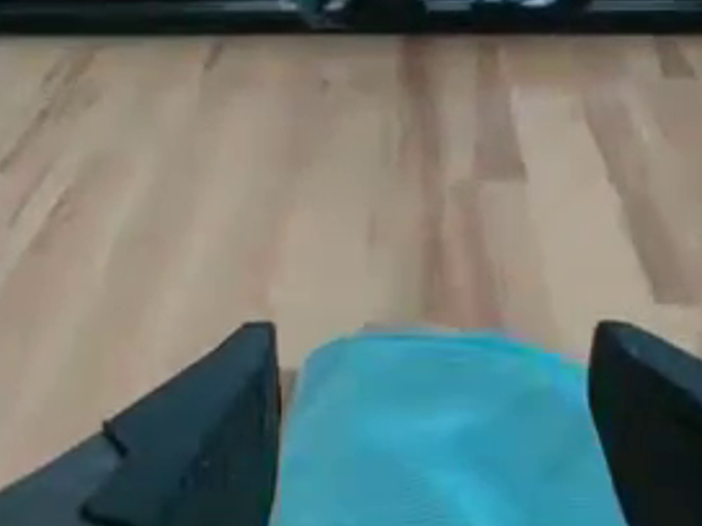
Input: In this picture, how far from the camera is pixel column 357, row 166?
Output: 50.7 cm
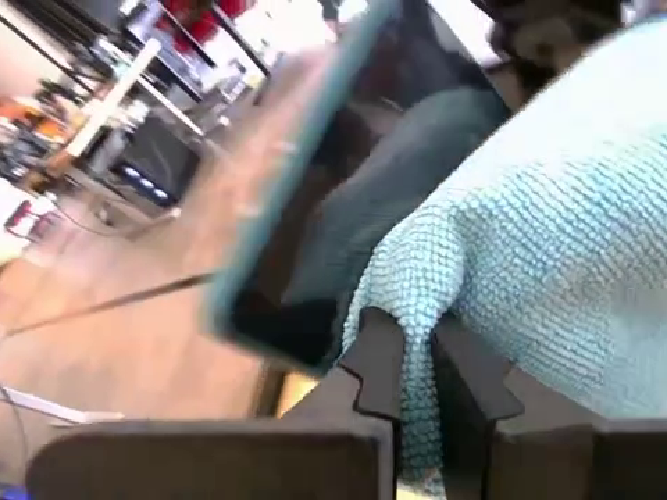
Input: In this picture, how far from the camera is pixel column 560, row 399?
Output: 6.1 cm
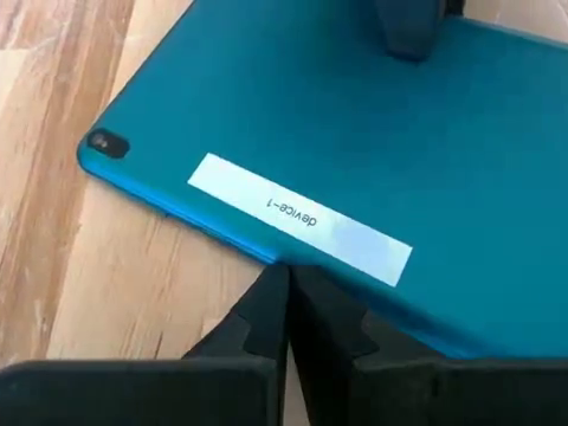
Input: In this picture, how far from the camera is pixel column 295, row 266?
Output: 9.7 cm
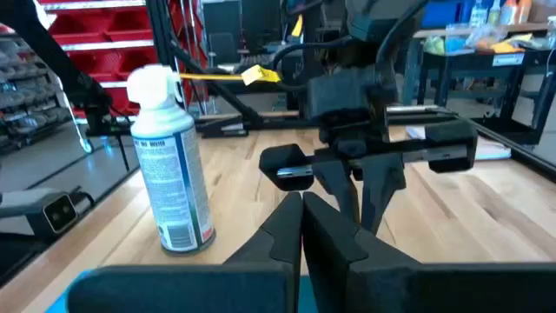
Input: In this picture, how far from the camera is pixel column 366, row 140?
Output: 23.8 cm
